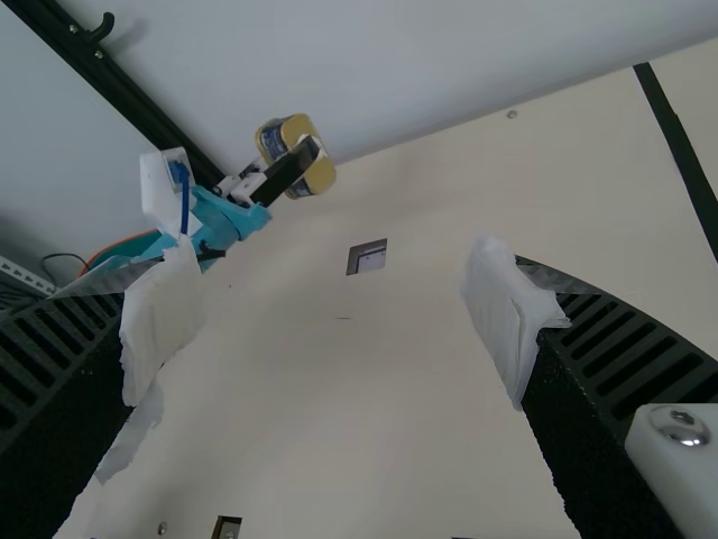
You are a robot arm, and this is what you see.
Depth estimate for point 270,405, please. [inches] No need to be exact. 22 inches.
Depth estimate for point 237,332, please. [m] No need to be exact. 0.68 meters.
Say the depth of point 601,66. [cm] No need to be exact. 63 centimeters.
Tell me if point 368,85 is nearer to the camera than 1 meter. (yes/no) Yes.
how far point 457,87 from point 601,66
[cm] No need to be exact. 21 centimeters.
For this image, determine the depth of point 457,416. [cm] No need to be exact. 45 centimeters.
